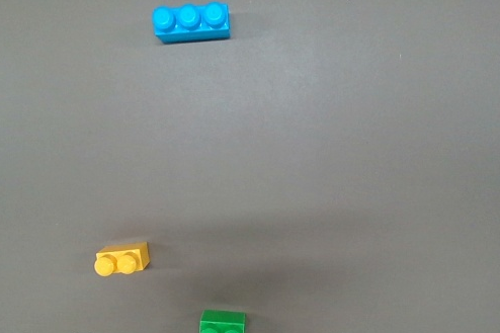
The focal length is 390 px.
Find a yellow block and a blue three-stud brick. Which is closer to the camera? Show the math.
Yellow block: pixel (116, 258), depth ≈ 53.1 cm
Blue three-stud brick: pixel (188, 22), depth ≈ 47.7 cm
Depths: 47.7 < 53.1
Answer: blue three-stud brick
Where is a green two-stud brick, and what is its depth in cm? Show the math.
Position in the image: (220, 326)
Edge pixels: (199, 327), (244, 330)
Apparent span = sqrt((244 - 199)^2 + (330 - 327)^2) = 45 px
Actual span ≈ 6.2 cm
Depth = focal length * actual span / apparent span = 390 * 6.2 / 45 = 53.7 cm
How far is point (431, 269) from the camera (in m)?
0.562
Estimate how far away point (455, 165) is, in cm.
53.9
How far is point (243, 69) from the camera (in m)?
0.529
